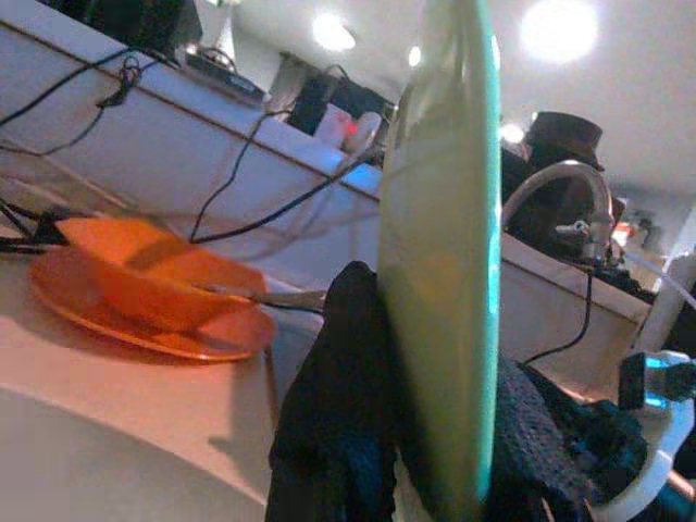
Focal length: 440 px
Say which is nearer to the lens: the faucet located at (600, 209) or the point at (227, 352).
The point at (227, 352).
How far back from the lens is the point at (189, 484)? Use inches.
9.0 inches.
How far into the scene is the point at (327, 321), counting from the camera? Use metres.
0.076 metres.
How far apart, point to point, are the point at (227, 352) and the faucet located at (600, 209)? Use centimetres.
41.7 centimetres.
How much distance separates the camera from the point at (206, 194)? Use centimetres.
56.9 centimetres.
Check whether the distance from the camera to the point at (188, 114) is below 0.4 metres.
Nope.
